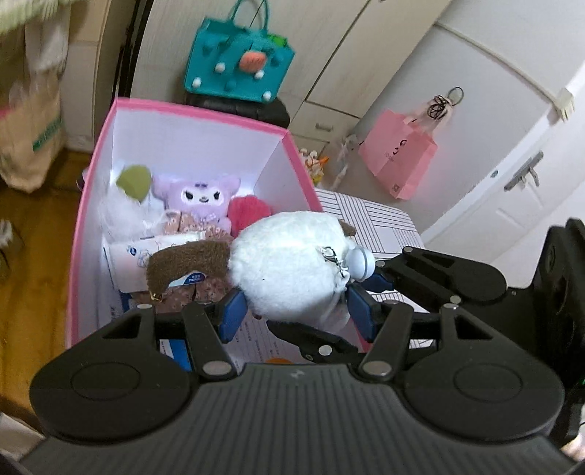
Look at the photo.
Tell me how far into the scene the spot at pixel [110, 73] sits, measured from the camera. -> ~0.802 metres
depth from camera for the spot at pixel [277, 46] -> ~0.657 metres
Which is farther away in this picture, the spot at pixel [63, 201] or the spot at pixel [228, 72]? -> the spot at pixel [63, 201]
